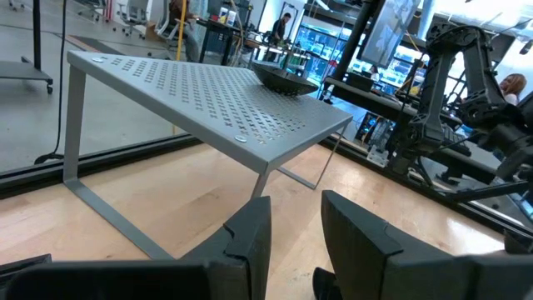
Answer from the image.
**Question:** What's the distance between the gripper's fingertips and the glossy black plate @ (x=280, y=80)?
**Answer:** 30.6cm

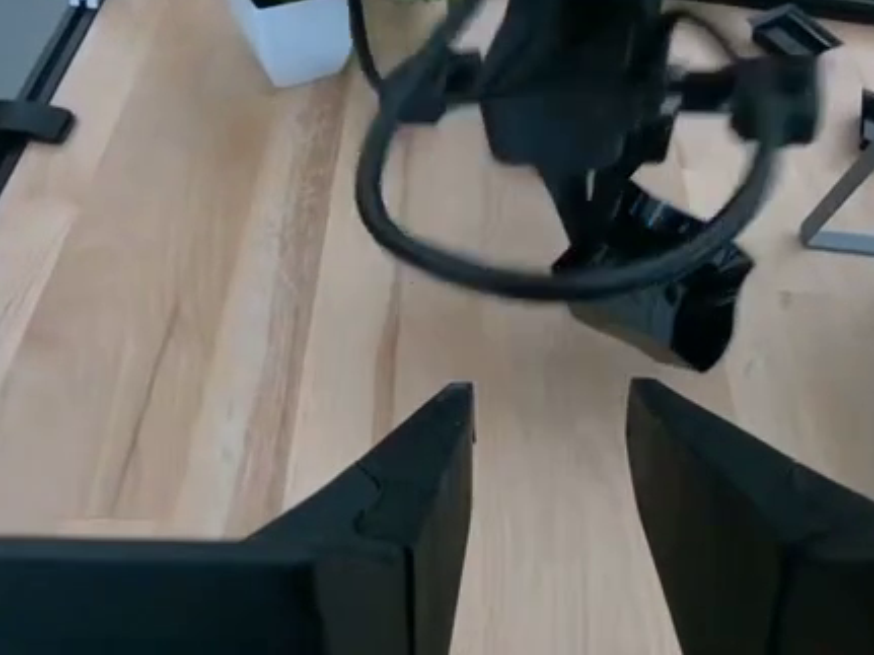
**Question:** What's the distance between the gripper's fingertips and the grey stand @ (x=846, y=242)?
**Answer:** 41.3cm

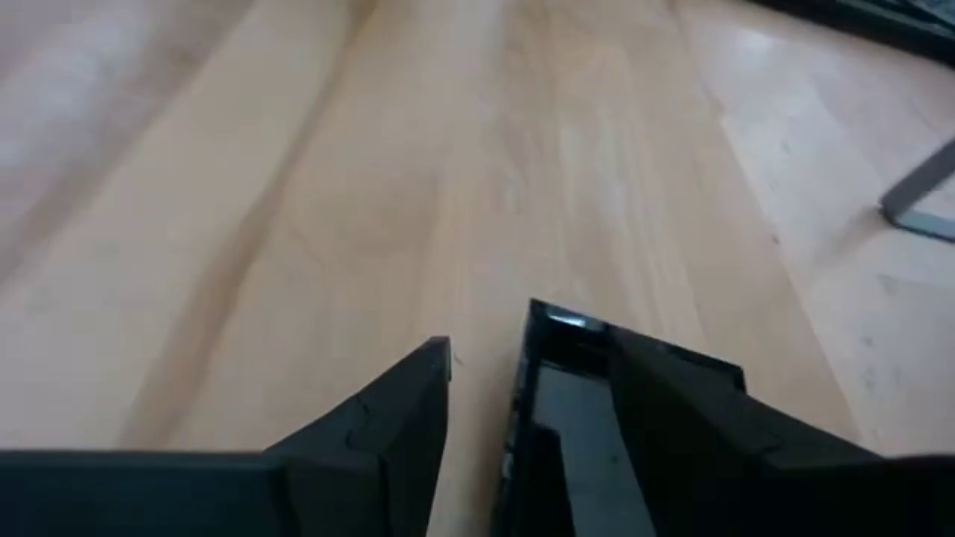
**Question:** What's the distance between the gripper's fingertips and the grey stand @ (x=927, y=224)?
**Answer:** 25.5cm

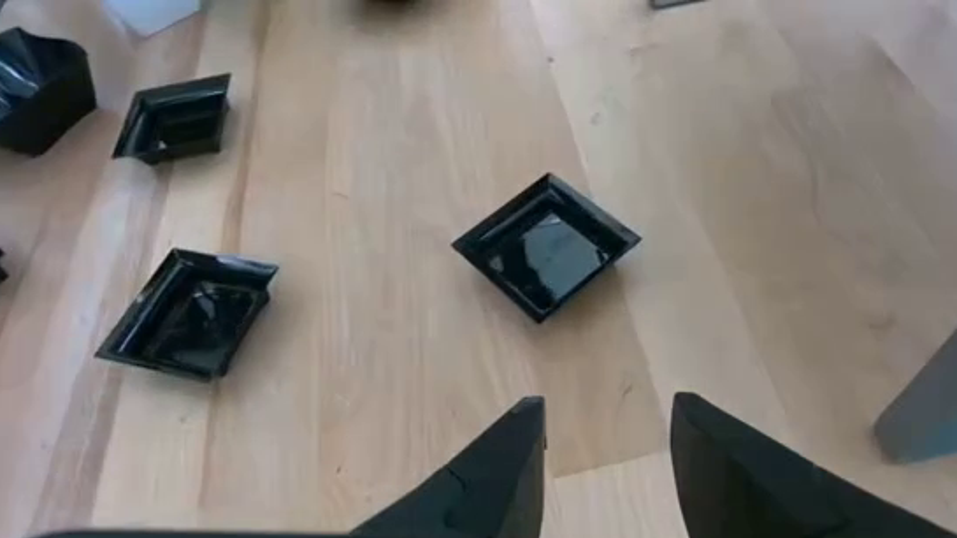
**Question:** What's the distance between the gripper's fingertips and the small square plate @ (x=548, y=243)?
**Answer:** 17.3cm

